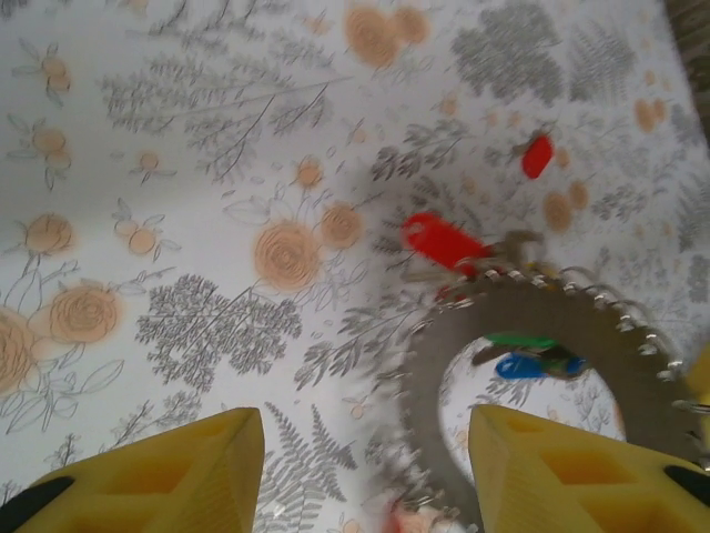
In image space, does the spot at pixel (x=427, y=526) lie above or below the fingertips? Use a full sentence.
In the photo, the spot at pixel (x=427, y=526) is below the fingertips.
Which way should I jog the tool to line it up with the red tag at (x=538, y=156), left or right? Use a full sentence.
The red tag at (x=538, y=156) is positioned to the gripper's right.
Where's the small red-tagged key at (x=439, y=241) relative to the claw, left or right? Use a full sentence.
Horizontally, the small red-tagged key at (x=439, y=241) is offset from the gripper to the right.
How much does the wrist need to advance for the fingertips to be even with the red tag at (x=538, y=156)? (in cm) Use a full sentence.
Counting only the direction the gripper points, the red tag at (x=538, y=156) is ahead of the jaw tips by 31.2 centimetres.
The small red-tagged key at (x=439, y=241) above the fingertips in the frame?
Yes.
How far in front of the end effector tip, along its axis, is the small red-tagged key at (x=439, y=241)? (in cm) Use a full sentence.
To be level with the small red-tagged key at (x=439, y=241), the gripper must still advance 14.0 centimetres.
